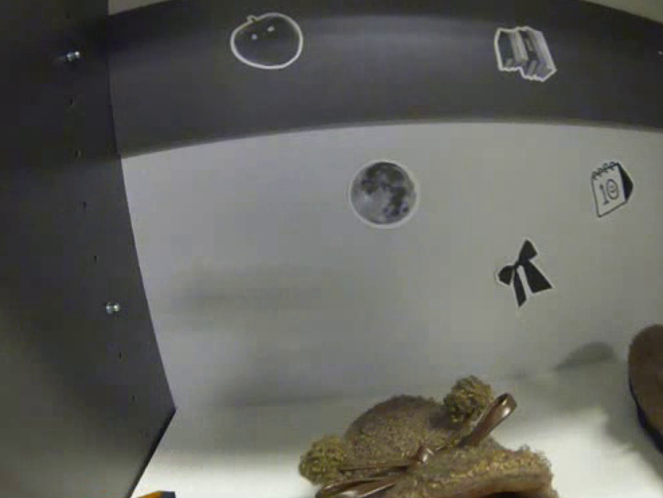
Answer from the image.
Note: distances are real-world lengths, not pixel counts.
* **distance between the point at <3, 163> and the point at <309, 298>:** 196mm
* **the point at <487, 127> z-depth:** 248mm
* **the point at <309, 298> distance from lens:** 270mm
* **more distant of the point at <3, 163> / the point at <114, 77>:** the point at <114, 77>
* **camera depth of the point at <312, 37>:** 231mm
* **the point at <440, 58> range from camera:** 237mm
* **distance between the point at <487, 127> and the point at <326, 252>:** 136mm
